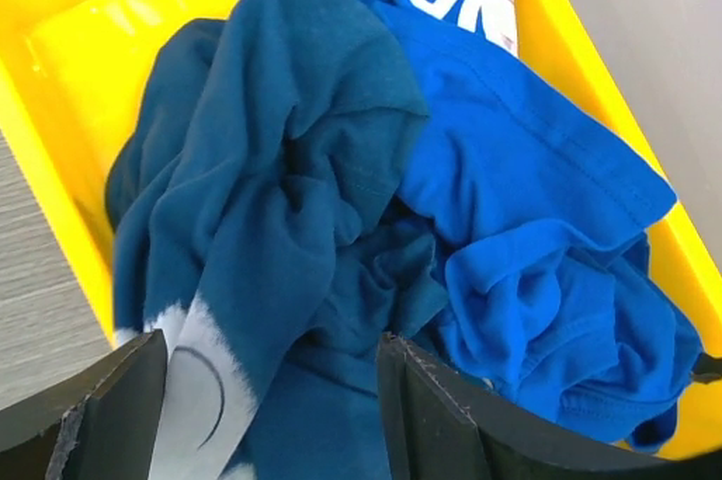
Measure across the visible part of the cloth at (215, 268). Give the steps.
True size ≈ 10.6 cm
Edges: (114, 260), (397, 283)
Size in pixels = √((397 − 114)² + (283 − 260)²) = 284 px
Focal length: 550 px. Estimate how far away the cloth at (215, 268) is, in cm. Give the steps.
Distance from the camera = focal length × true size / size in pixels = 550 × 10.6 / 284 = 20.5 cm
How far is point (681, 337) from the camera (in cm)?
22.6
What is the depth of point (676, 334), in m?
0.227
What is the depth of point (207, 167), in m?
0.185
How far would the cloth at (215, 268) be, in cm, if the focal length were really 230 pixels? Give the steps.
Distance from the camera = focal length × true size / size in pixels = 230 × 10.6 / 284 = 8.6 cm
